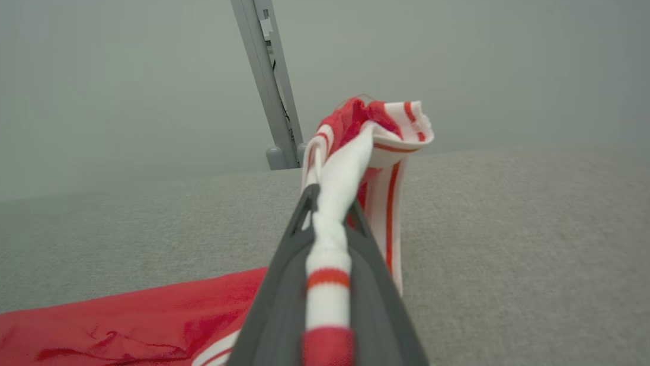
### How far away from the viewer does point (211, 40) sit?
1: 0.051 m
2: 0.238 m
3: 0.514 m
4: 0.111 m
3

### How far apart are point (211, 40) and point (639, 35) in real space, point to point?
1: 1.192 m
2: 0.717 m
2

### dist point (634, 362) to point (72, 232)?
1: 0.114 m
2: 0.913 m
3: 0.228 m
4: 0.456 m
4

### Check whether point (465, 276) lies at a greater depth than point (425, 215).
1: No
2: Yes
1

